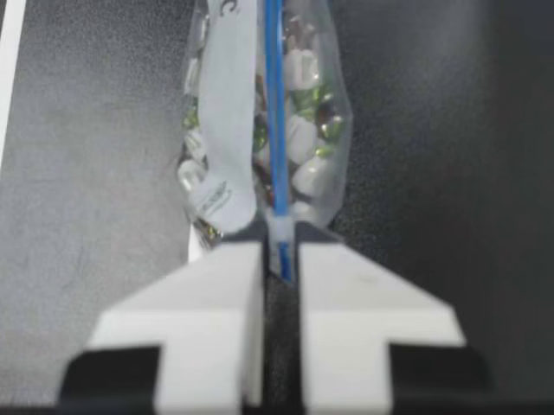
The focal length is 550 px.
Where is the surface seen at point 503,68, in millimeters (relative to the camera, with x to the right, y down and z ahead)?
(137, -88, 328)

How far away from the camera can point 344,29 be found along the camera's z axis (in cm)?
31.9

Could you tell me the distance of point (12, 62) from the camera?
0.292m

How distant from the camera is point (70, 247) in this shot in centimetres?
27.8

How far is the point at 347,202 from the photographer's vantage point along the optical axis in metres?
0.301

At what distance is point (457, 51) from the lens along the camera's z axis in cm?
32.6

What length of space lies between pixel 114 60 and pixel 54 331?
14.5 centimetres

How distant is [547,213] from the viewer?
0.316 m

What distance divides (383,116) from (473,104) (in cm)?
5.6

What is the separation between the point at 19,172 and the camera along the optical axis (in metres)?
0.282

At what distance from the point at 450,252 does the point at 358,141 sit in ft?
0.262

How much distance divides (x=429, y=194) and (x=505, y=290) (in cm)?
6.8

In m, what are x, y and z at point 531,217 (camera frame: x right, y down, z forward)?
(0.146, 0.001, 0.314)

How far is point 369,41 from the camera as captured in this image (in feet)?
1.050

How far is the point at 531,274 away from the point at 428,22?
0.520 ft

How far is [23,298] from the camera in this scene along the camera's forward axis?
27.1cm

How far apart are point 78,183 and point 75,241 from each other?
0.099 feet

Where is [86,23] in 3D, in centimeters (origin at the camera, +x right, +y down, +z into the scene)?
(-10.3, -10.5, 30.0)
